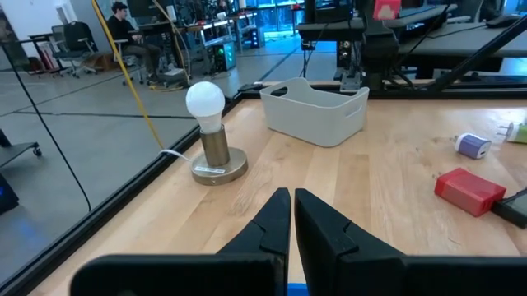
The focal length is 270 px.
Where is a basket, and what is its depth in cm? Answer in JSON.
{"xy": [315, 115], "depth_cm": 48.2}
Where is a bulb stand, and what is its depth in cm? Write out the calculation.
Pixel: (220, 165)
Edges: (209, 133), (224, 183)
Span in the image = √((224 − 209)² + (183 − 133)²) = 52 px
Actual span ≈ 8.5 cm
Distance = focal length × actual span ÷ span in the image = 270 × 8.5 ÷ 52 = 44.1 cm
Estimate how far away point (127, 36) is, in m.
3.784
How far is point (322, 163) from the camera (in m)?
0.459
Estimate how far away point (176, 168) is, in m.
0.491
